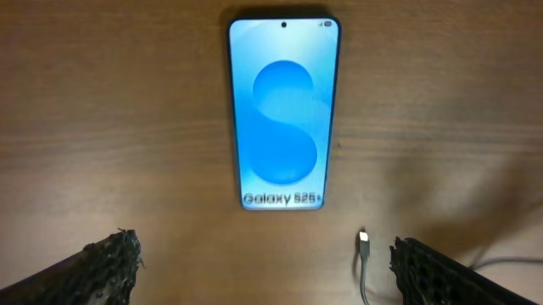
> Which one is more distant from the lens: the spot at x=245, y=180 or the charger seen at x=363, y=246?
The charger seen at x=363, y=246.
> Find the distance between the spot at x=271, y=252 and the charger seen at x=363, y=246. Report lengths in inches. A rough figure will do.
4in.
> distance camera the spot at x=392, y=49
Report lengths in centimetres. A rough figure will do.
20cm.
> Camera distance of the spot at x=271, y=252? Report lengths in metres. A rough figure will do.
0.29m.
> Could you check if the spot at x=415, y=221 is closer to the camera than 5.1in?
Nope.
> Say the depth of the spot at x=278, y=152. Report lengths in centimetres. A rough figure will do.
22cm.
